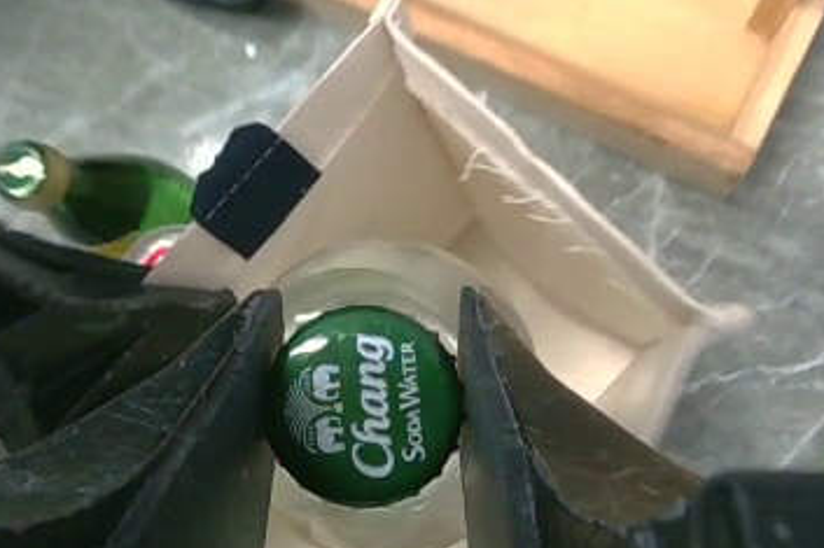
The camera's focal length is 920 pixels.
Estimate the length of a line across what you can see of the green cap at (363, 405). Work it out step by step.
Physical size ~ 2.0 cm
Endpoints: (269, 405), (461, 405)
Size in pixels = 461 - 269 = 192 px
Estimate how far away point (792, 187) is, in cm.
50.9
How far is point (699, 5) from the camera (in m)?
0.530
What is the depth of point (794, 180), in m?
0.509
